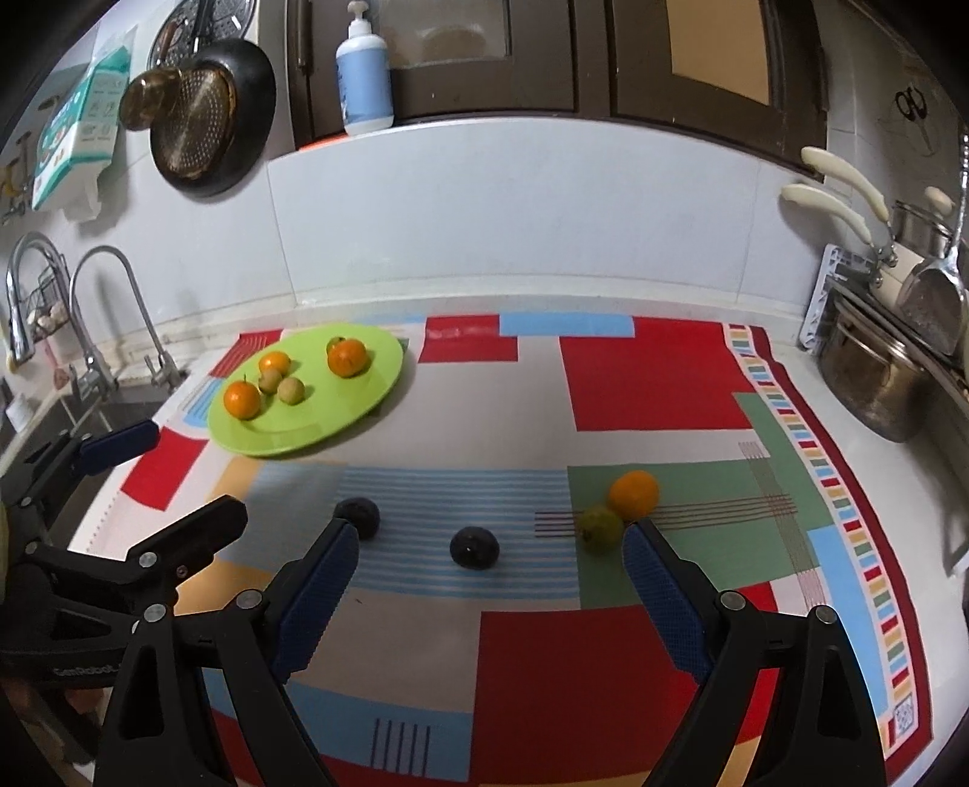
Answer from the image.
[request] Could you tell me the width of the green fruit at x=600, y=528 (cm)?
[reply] Looks like 2.6 centimetres.
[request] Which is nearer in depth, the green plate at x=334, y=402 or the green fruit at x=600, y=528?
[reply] The green fruit is nearer.
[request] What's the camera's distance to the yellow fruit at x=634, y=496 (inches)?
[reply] 8.3 inches.
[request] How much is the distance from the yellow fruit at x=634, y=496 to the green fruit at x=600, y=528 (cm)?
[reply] Looks like 3.2 centimetres.
